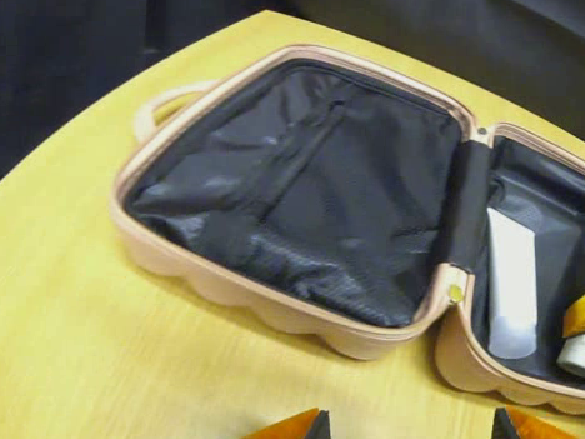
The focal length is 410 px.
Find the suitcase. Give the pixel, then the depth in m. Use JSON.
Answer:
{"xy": [251, 278], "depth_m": 0.219}

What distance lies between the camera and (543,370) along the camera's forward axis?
24.2 centimetres

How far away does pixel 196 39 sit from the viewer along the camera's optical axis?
0.694 meters

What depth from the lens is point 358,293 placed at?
22.5 centimetres

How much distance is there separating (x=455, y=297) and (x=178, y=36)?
2.450ft

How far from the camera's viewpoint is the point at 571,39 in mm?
417

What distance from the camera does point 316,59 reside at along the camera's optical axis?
0.387 m

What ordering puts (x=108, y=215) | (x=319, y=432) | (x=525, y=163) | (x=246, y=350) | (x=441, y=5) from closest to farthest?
(x=319, y=432)
(x=246, y=350)
(x=108, y=215)
(x=525, y=163)
(x=441, y=5)

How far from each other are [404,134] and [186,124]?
7.59 inches

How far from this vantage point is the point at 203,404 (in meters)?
0.210

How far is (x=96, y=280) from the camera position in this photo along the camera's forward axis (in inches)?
9.87

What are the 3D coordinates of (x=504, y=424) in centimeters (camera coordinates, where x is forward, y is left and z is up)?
(10.5, -6.8, -8.1)

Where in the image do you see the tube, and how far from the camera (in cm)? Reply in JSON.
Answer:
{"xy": [511, 284], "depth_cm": 28.5}

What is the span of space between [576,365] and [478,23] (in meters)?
0.532

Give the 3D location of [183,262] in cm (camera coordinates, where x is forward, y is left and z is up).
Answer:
(20.8, 6.0, -2.4)

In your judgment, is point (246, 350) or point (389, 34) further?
point (389, 34)

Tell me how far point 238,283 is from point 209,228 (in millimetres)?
47

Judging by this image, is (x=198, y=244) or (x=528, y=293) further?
(x=528, y=293)

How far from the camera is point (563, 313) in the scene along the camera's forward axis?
28.4 centimetres
